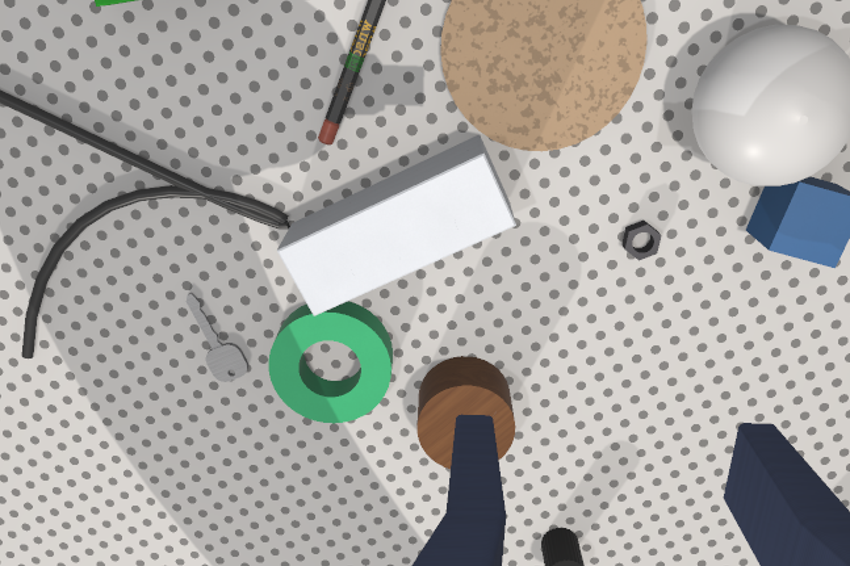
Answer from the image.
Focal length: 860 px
Is the separation between the cylinder and the tool tip below 60 centimeters?
=> yes
Which way in the onboard image, up or down, gets the tool pointing at the ball?
=> up
Left or right of the gripper: the roll of tape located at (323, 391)?
=> left
Give the along-axis distance from the fingertip plane to the ball. Report lengths in centimetres.
=> roughly 23 centimeters
Should the jaws be shifted right to match up with the pencil?
=> no
In order to align with the ball, should the arm translate left or right?
=> right
How far are you from the coaster located at (543, 61)? Measure from the fingertips. Report lengths in centimetres.
=> roughly 30 centimeters
